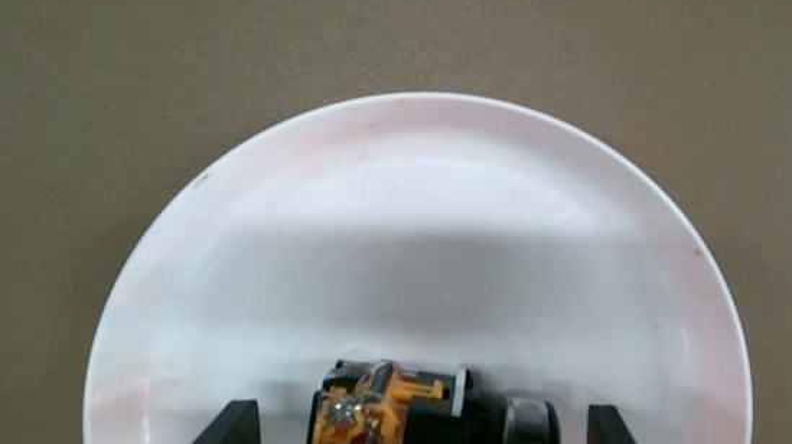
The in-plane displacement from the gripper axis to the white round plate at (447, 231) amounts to 6 millimetres to the right and 54 millimetres up.
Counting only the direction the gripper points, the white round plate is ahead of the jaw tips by 11 millimetres.
